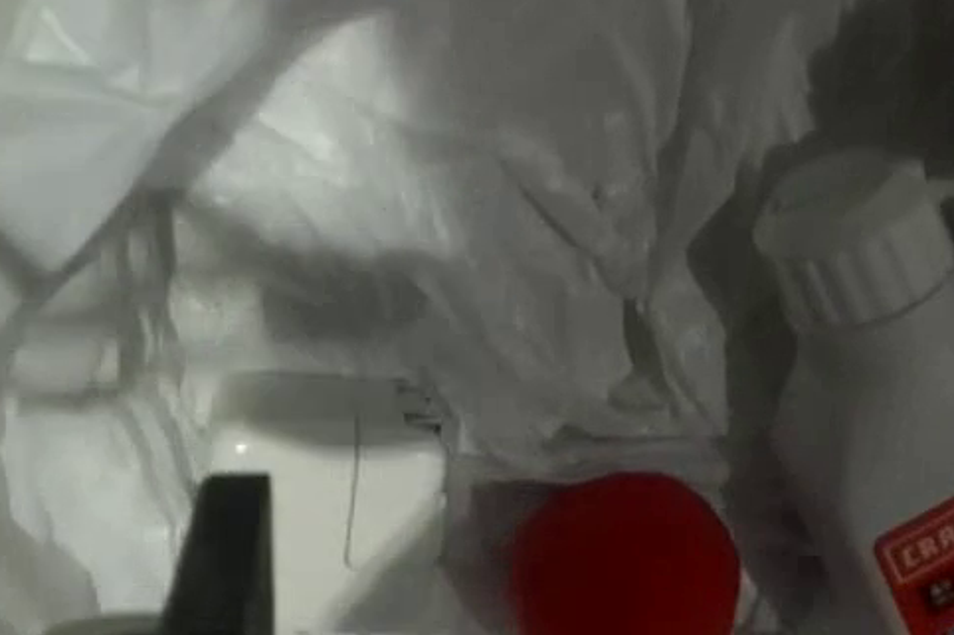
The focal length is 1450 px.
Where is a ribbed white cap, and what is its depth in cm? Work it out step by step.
Pixel: (856, 246)
Edges: (774, 270), (935, 203)
Size in pixels = √((935 − 774)² + (270 − 203)²) = 174 px
Physical size ≈ 3.1 cm
Depth = focal length × physical size / size in pixels = 1450 × 3.1 / 174 = 25.8 cm
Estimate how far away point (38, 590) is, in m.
0.280
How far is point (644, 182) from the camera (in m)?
0.274
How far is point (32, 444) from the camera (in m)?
0.270
